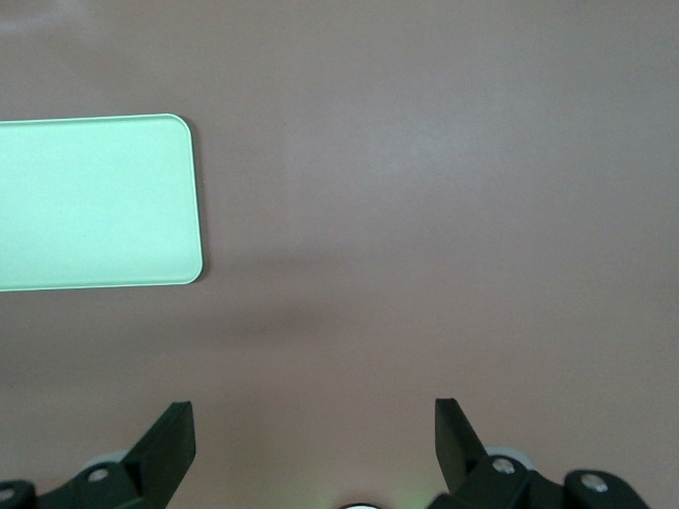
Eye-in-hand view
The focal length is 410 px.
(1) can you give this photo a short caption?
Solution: mint green tray near a black gripper
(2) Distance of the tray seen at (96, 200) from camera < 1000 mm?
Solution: yes
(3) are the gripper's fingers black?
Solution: yes, they're black
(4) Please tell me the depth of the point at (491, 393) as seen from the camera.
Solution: 688 mm
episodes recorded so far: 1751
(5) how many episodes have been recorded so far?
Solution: 1751 episodes have been recorded so far.
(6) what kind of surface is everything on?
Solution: a plain, smooth greyish-brown surface
